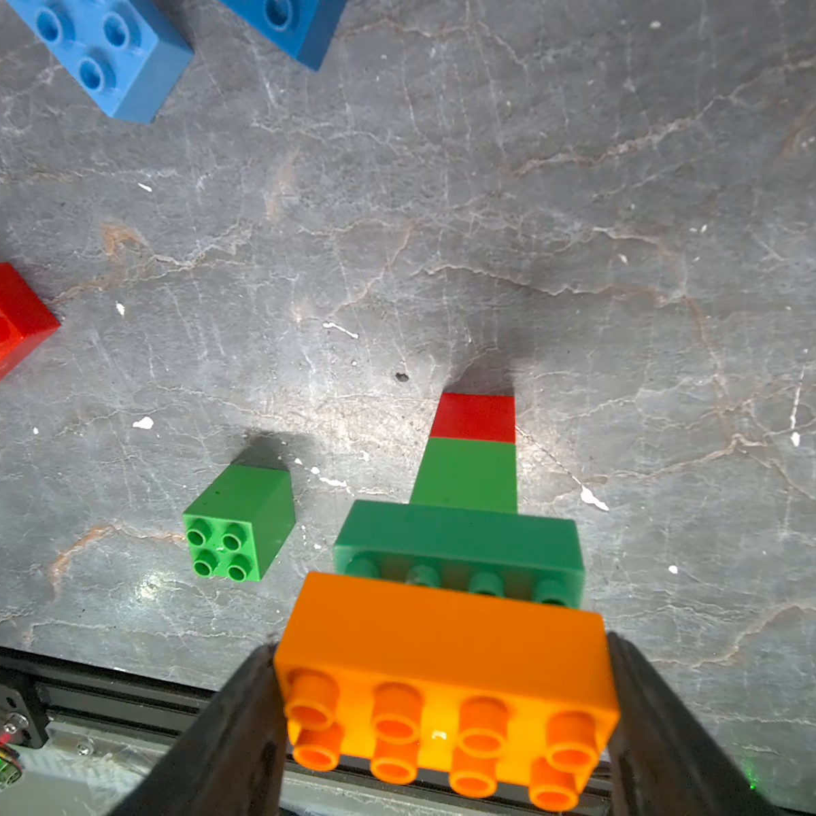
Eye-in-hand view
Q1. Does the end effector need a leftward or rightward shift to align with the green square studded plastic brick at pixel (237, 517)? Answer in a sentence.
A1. With the gripper as reference, the green square studded plastic brick at pixel (237, 517) sits to the left.

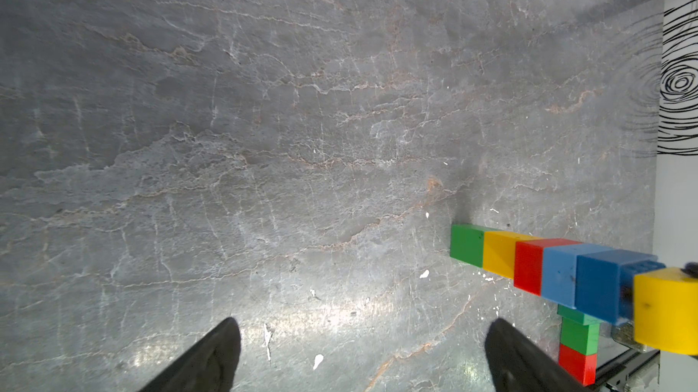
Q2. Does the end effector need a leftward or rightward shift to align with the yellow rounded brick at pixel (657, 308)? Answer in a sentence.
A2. With the gripper as reference, the yellow rounded brick at pixel (657, 308) sits to the right.

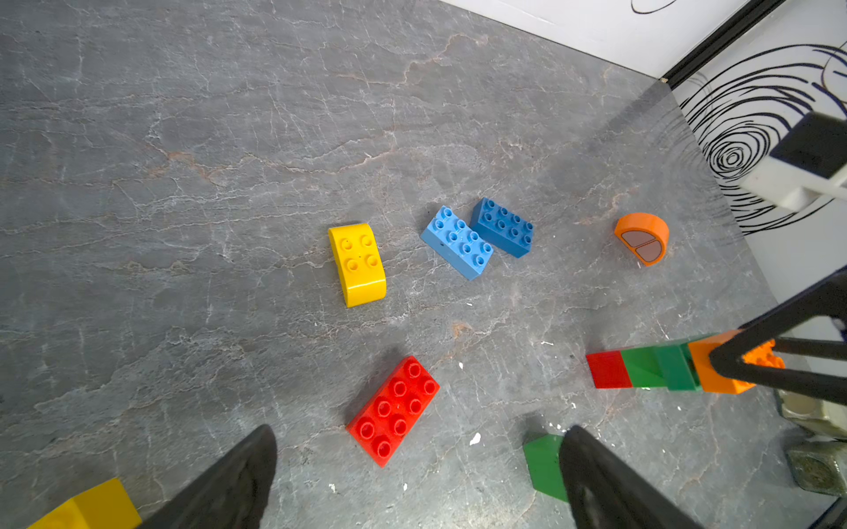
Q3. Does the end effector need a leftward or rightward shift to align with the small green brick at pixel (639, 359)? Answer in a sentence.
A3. With the gripper as reference, the small green brick at pixel (639, 359) sits to the right.

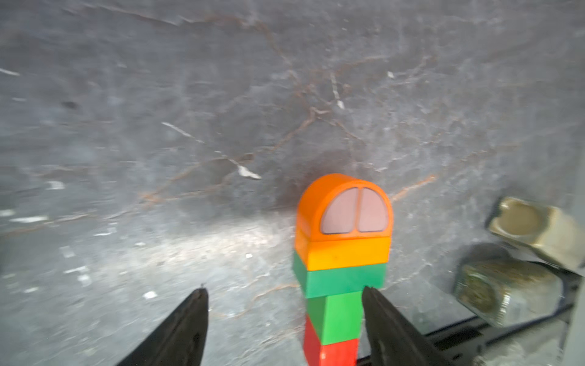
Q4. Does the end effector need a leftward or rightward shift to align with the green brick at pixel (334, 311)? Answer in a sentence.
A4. With the gripper as reference, the green brick at pixel (334, 311) sits to the right.

